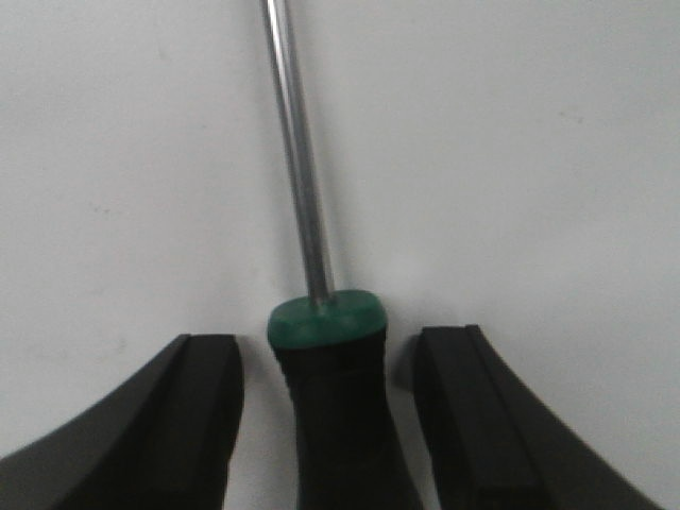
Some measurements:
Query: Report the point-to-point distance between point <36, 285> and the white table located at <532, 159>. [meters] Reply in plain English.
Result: About 0.128 m, straight-line.
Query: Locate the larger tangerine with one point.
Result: I don't see the larger tangerine anywhere in the frame.
